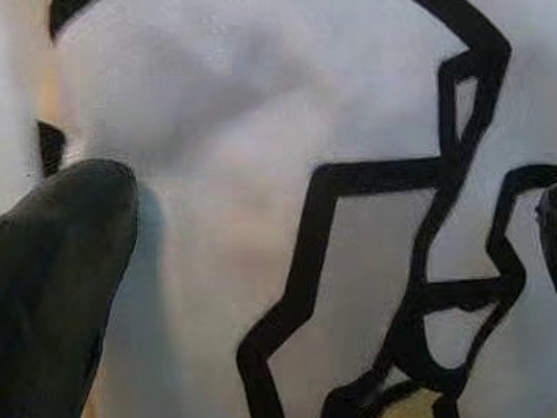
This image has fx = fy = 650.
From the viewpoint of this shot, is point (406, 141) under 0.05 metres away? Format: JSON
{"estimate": false}
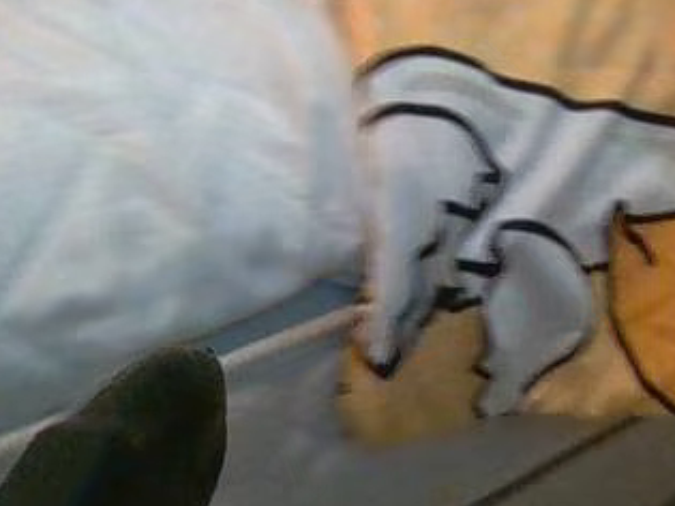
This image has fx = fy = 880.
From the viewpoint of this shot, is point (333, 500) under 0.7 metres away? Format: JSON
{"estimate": true}
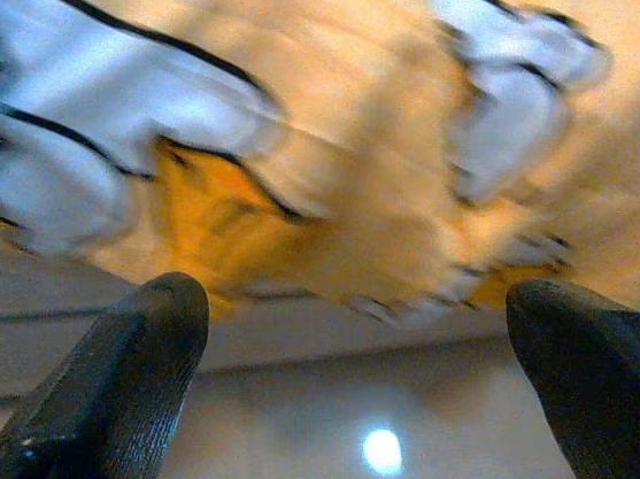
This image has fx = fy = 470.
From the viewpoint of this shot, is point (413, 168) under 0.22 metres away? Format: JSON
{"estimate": false}
